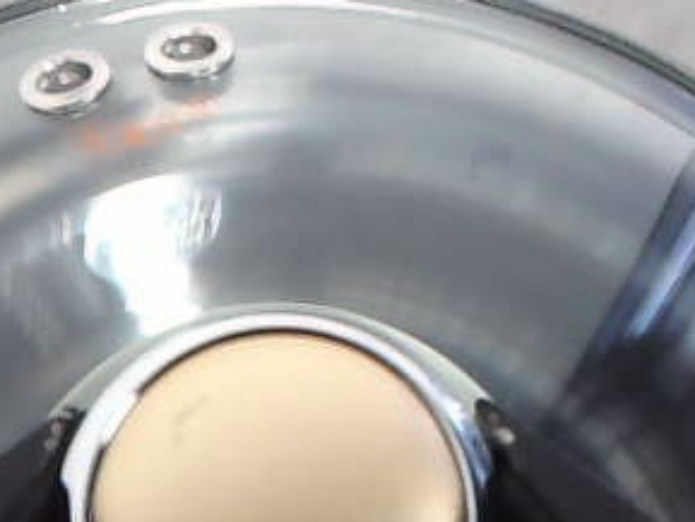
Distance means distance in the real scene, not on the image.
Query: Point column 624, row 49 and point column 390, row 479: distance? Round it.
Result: 10 cm
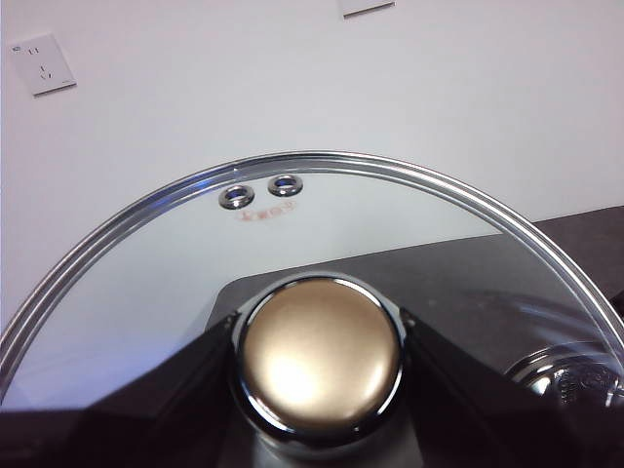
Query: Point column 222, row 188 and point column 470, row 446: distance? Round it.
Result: 15 cm
